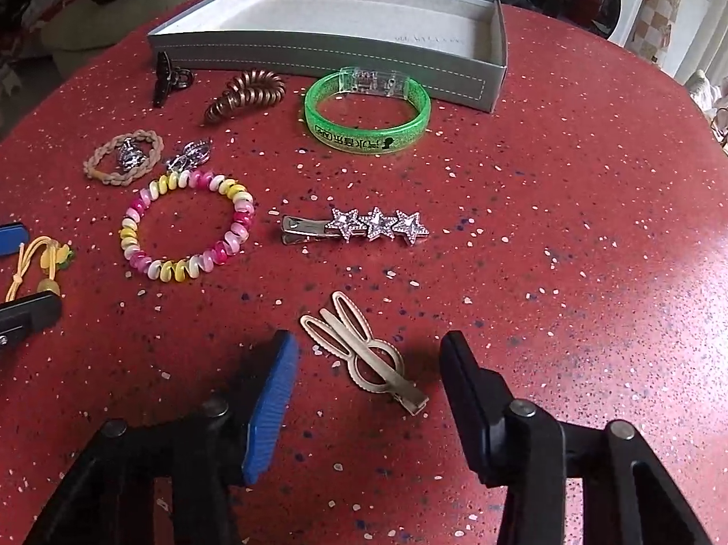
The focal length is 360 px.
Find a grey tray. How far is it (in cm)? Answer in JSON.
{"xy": [288, 23], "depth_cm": 28.7}
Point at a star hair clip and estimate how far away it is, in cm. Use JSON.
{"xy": [375, 223], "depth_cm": 15.0}
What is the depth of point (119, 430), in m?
0.06
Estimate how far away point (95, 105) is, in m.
0.23
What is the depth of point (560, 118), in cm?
22.3
